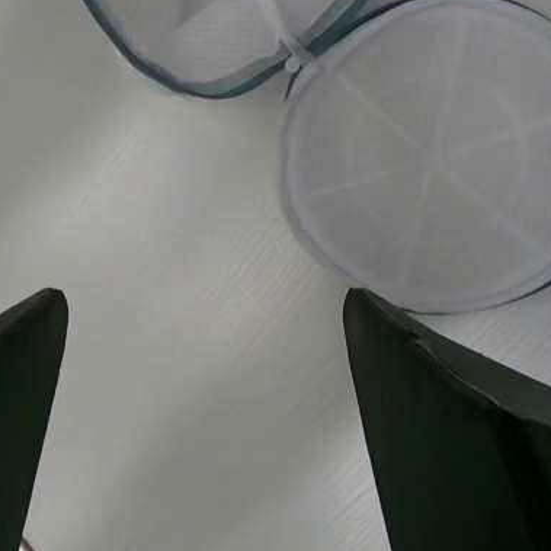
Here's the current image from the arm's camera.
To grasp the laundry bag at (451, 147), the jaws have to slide right.
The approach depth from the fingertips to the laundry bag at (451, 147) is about 143 millimetres.
